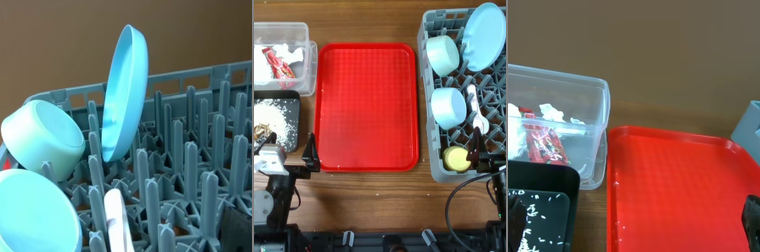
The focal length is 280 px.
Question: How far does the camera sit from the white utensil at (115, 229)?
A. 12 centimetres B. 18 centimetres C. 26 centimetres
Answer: C. 26 centimetres

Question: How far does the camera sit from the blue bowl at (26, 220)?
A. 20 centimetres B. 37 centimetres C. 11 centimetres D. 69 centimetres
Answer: A. 20 centimetres

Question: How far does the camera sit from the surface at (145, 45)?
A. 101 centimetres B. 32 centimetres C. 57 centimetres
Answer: B. 32 centimetres

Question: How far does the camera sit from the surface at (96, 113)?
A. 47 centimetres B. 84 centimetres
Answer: A. 47 centimetres

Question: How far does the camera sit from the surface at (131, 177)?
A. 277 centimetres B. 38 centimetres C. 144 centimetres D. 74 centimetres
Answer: B. 38 centimetres

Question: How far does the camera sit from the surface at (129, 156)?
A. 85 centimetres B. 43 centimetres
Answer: B. 43 centimetres

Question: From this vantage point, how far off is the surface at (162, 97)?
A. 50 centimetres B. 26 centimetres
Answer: A. 50 centimetres

